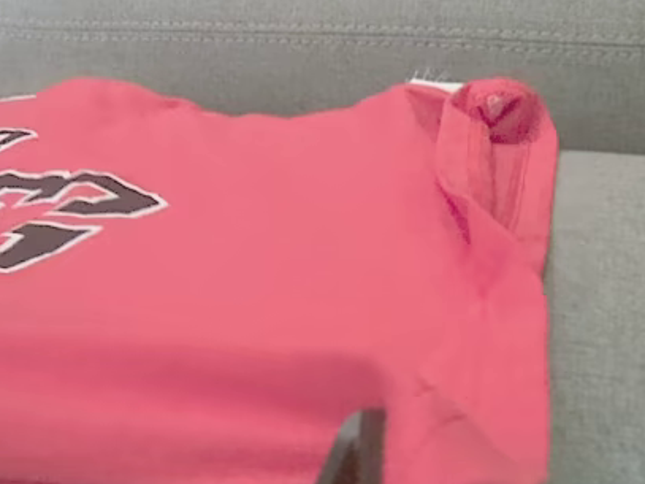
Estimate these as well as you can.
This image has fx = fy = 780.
Which is nearer to us in this shot, the spot at x=571, y=332 or the spot at x=230, y=162?
the spot at x=571, y=332
Distance from camera to the spot at x=332, y=97: does it exceed 9 inches? (Y/N)
Y
Where along the depth axis is the spot at x=18, y=230, counting from the camera? Roughly is fine.
10 inches
